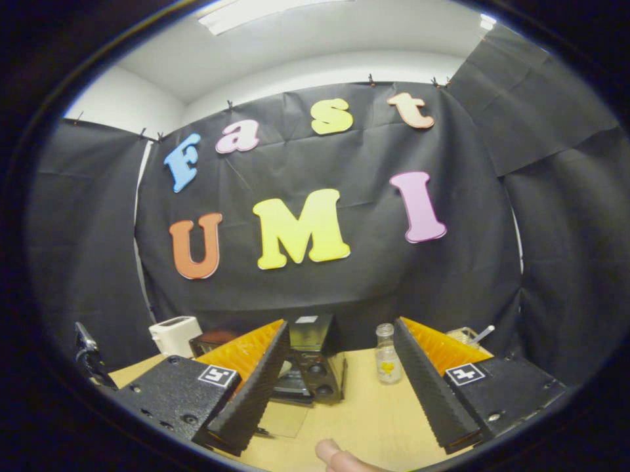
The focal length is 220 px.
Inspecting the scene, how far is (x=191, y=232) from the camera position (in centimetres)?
84.2

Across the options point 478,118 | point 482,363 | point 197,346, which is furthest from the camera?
point 478,118

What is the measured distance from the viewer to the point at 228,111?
920 millimetres

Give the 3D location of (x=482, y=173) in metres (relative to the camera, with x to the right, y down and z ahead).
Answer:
(0.699, -0.314, 0.647)

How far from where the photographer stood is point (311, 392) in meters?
0.316

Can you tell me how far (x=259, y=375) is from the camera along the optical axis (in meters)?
0.078

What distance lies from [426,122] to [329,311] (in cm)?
100.3

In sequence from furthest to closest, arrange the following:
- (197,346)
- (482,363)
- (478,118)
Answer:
(478,118) → (197,346) → (482,363)

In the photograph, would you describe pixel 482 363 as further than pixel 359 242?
No

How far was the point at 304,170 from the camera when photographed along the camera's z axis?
813 millimetres

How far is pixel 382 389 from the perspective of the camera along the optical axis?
348mm

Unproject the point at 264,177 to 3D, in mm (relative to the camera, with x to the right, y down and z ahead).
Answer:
(-212, -272, 828)

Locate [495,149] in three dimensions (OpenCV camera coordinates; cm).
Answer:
(76.2, -44.3, 57.4)

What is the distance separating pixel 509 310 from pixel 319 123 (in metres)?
1.273

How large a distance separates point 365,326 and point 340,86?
129.8cm

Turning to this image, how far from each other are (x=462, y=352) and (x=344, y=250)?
0.667 meters

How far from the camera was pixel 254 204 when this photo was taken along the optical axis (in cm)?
81.9

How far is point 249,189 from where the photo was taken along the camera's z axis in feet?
2.729

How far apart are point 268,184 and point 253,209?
0.420ft

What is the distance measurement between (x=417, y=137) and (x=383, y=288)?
2.376 feet

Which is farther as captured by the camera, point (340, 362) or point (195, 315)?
point (195, 315)

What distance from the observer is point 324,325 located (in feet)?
1.507

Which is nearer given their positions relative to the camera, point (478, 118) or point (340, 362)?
point (340, 362)
